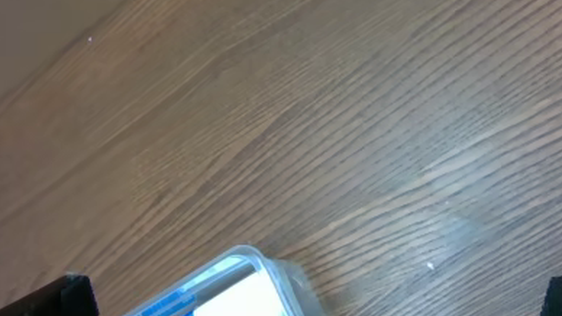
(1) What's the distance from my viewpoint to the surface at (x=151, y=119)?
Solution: That's 539 millimetres.
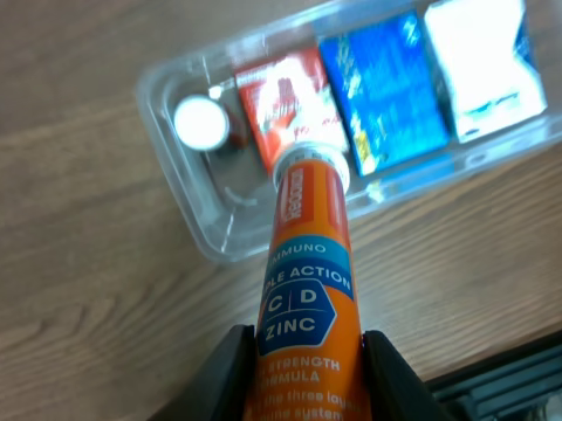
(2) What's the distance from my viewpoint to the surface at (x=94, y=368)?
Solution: That's 376 millimetres.
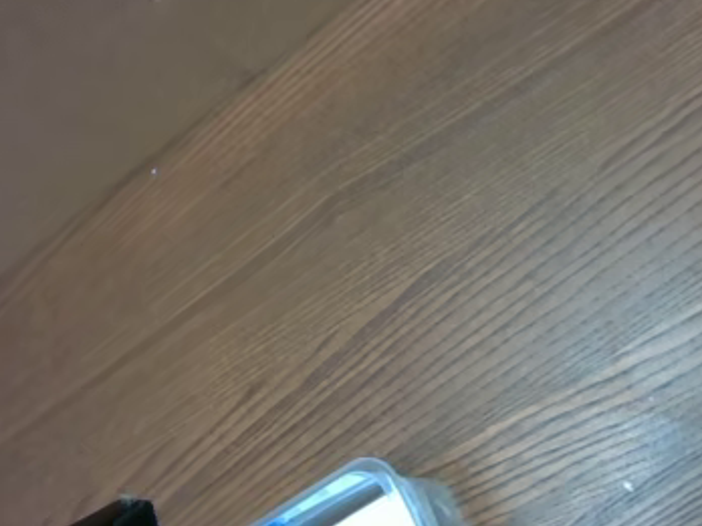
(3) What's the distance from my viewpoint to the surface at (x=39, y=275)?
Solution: That's 681 millimetres.
